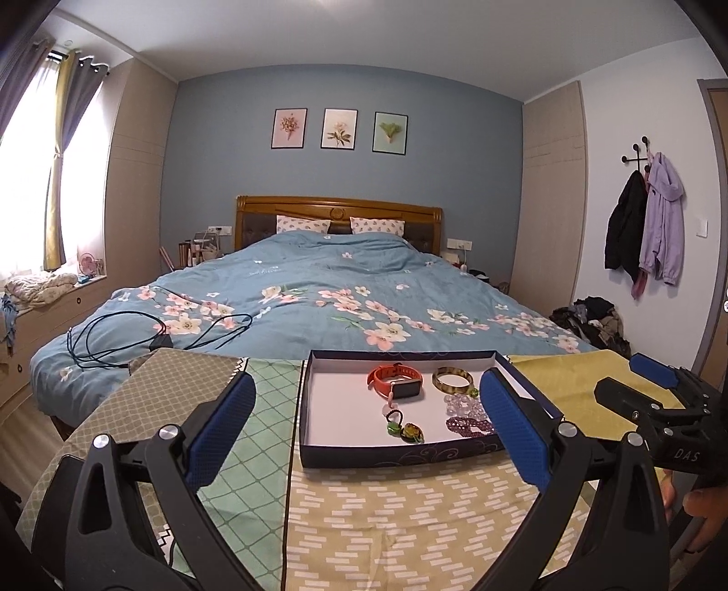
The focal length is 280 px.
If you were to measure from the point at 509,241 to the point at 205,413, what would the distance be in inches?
115.57

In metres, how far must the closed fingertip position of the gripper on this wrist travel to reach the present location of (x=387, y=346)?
0.500

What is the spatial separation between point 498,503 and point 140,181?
9.681ft

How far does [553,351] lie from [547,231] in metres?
1.844

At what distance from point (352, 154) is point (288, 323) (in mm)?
2039

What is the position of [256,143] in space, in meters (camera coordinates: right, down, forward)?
(-1.000, -1.347, 2.135)

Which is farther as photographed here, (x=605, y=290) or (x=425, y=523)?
(x=605, y=290)

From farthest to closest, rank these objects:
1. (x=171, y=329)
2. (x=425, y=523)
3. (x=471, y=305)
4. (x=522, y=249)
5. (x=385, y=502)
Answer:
(x=522, y=249) → (x=471, y=305) → (x=171, y=329) → (x=385, y=502) → (x=425, y=523)

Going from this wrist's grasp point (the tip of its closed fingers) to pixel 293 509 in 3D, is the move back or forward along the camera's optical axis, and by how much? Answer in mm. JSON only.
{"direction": "forward", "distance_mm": 39}

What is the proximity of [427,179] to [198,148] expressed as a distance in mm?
2218

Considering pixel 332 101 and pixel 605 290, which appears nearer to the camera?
pixel 605 290

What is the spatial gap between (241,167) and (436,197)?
1.798 metres

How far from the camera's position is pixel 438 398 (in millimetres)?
344

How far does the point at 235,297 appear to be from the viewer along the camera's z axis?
96.3 cm

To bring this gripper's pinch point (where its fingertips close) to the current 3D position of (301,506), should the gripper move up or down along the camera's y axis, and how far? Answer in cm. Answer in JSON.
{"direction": "down", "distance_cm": 14.0}

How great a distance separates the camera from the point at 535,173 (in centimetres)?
213.1

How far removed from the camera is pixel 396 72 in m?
2.036

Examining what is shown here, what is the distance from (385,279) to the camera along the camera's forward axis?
137.9 centimetres

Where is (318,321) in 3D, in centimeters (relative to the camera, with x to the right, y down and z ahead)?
(-11.8, 6.9, 66.9)

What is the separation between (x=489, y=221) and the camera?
247.1cm

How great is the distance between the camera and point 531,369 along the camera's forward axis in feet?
1.367

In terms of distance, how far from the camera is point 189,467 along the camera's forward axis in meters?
0.054

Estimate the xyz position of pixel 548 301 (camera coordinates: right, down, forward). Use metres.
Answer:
(1.543, 0.071, 2.019)

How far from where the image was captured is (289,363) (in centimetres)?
39.4

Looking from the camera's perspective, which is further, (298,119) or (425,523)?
(298,119)

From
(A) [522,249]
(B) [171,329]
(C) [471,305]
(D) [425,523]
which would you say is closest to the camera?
(D) [425,523]

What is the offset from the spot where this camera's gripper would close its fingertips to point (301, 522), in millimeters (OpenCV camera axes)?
(-50, 144, 28)
